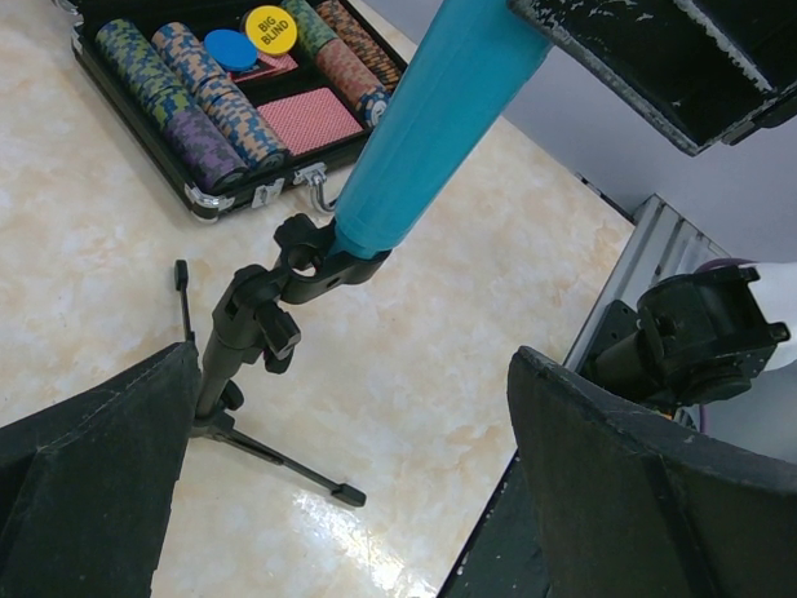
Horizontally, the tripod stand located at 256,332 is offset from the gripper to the left.
